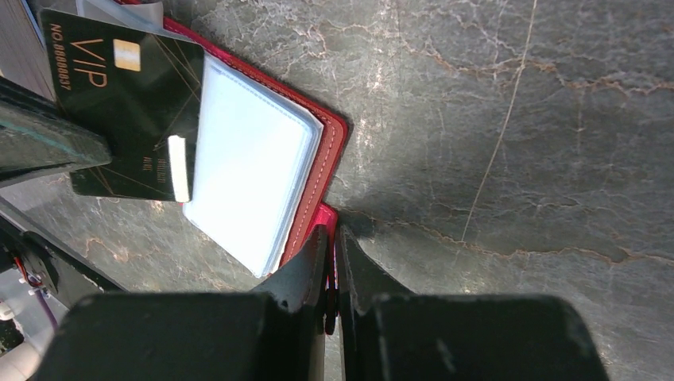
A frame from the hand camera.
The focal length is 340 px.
**Would the black card at (127, 71) be in the half of this photo touching the neighbouring image if the neighbour went on the left?**
yes

**If the gripper must move toward the black card at (127, 71), should it shift left or right in the camera image?**
left

